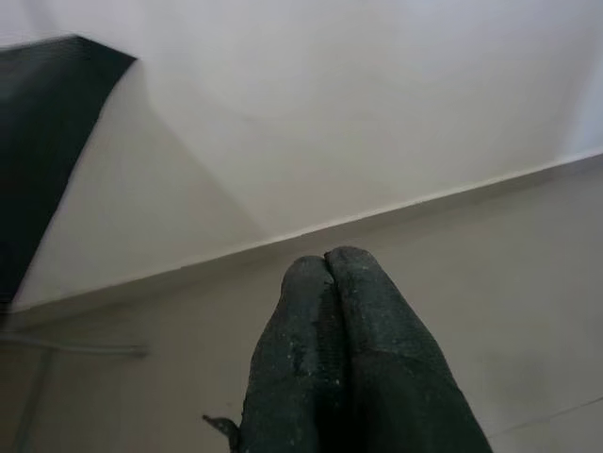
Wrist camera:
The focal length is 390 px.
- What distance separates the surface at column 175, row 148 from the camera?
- 33.8 inches
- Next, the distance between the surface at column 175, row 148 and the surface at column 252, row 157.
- 6.9 inches
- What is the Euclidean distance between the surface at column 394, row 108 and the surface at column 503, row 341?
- 23.4 inches
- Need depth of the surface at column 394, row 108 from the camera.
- 36.8 inches
